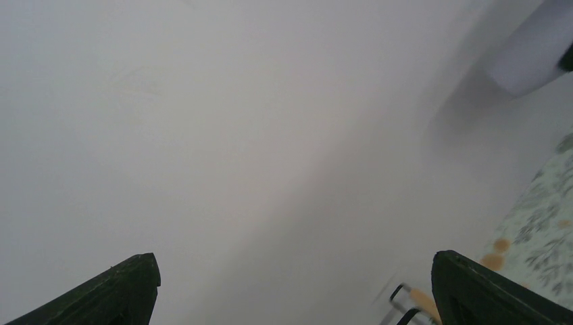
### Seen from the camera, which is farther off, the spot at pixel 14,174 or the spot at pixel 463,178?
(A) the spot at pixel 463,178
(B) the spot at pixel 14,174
(A)

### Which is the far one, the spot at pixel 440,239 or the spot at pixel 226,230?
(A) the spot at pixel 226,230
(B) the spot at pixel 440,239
(B)

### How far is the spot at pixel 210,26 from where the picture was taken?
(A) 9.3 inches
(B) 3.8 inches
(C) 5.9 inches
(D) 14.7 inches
(D)

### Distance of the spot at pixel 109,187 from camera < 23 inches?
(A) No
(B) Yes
(B)

